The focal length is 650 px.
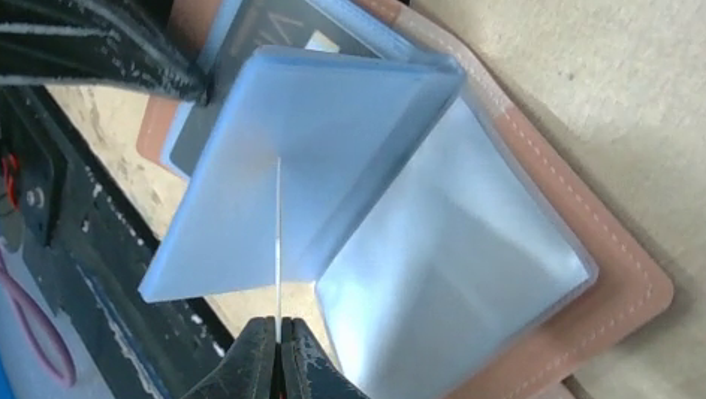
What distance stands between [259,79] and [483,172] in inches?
2.54

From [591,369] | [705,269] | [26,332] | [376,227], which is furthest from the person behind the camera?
[26,332]

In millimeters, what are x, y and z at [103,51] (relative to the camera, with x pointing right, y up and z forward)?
(-70, 42, 178)

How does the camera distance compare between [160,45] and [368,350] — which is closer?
[160,45]

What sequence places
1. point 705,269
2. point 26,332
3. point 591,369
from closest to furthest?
point 705,269, point 591,369, point 26,332

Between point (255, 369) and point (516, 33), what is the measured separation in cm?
11.2

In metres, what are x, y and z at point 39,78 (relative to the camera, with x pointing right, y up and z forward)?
(-0.091, 0.035, 0.181)

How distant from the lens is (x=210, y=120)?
200 millimetres

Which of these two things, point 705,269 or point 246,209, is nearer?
point 705,269

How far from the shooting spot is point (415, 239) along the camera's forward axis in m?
0.187

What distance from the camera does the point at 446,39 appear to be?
0.180 meters

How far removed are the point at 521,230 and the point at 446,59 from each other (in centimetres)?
5.0

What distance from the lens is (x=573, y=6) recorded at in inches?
6.27

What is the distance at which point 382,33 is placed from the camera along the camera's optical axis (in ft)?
0.550

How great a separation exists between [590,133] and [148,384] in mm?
266

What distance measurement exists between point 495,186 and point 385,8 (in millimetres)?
59

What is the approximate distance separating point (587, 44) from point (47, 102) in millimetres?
349

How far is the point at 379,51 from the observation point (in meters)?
0.169

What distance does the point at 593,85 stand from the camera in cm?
15.8

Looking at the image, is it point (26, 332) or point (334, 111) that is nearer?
point (334, 111)

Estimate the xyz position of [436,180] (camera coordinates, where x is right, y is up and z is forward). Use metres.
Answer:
(0.022, 0.005, 0.181)

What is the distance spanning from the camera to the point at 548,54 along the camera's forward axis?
165 mm

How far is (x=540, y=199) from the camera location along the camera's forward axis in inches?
6.42
